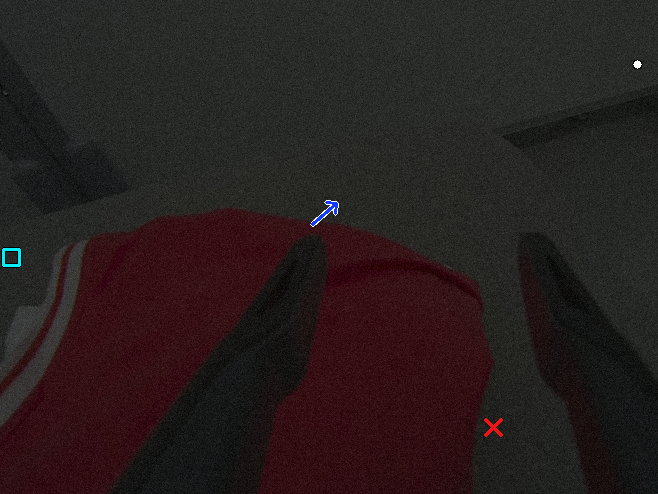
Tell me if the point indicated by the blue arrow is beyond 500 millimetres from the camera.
No

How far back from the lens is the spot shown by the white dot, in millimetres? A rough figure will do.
665

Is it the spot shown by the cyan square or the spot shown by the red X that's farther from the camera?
spot shown by the cyan square

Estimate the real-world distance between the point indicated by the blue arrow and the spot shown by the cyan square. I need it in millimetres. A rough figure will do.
206

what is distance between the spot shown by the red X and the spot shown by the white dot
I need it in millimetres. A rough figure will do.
695

